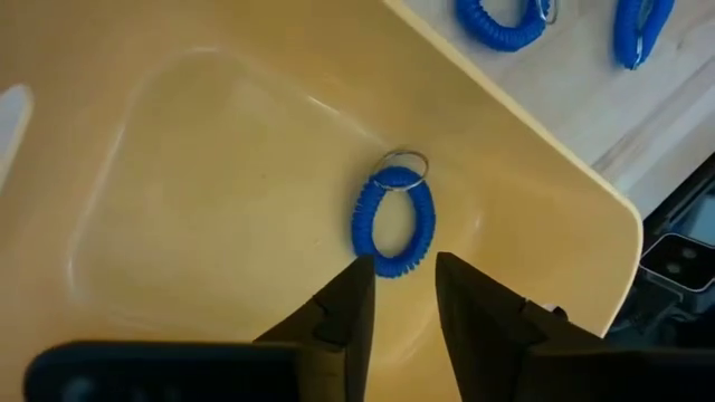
Looking at the image, the dark blue spring keychain @ x=393, y=178 is positioned relative to the yellow tray @ x=225, y=107 in this vertical direction: down.
To place the dark blue spring keychain @ x=393, y=178 at the yellow tray @ x=225, y=107, the robot would have to move it horizontally to the left in the image.
